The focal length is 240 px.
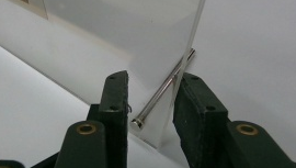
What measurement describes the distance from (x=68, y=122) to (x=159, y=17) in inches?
4.01

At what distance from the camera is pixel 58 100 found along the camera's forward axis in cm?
15.3

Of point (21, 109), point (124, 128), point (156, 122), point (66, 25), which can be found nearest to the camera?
point (124, 128)

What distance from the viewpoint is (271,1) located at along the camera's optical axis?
188mm

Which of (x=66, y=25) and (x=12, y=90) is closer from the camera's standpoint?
(x=12, y=90)

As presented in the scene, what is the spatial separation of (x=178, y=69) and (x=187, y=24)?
4.1 cm

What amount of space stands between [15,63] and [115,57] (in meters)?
0.077

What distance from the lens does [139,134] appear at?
0.437ft

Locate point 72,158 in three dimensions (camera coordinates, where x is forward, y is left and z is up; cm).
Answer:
(5.9, 1.9, -1.9)

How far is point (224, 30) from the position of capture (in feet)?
0.579

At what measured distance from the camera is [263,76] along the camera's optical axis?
0.157m

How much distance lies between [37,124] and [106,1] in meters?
0.109

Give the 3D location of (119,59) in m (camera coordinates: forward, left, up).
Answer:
(0.167, 0.021, 0.017)

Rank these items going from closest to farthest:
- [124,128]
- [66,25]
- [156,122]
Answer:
[124,128], [156,122], [66,25]

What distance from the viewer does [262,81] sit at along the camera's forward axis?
0.155 metres

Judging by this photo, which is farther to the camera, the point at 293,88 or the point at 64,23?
the point at 64,23

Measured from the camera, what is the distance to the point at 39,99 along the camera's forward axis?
0.509 ft

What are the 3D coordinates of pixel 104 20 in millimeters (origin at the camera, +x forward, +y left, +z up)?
(183, 34, 50)

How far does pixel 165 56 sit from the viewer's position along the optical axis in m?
0.166

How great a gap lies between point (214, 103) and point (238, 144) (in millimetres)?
17

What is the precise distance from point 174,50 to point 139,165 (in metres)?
0.081

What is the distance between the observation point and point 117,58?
168 millimetres

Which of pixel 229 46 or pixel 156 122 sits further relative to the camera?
pixel 229 46
